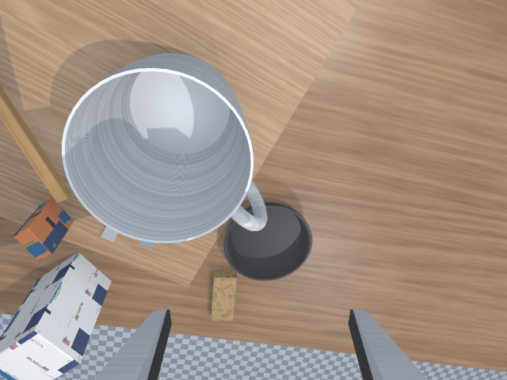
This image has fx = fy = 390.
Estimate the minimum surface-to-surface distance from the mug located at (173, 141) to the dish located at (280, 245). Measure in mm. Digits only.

29

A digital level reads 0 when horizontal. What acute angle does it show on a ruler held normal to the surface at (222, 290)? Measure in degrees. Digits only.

90

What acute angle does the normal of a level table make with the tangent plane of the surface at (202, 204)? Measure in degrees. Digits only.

1

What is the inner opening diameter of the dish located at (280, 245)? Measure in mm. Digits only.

79

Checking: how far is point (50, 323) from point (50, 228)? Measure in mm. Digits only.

75

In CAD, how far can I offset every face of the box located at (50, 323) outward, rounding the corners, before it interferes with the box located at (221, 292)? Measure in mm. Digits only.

101

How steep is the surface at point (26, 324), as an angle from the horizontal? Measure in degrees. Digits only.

90

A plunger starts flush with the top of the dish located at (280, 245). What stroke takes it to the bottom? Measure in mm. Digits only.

18

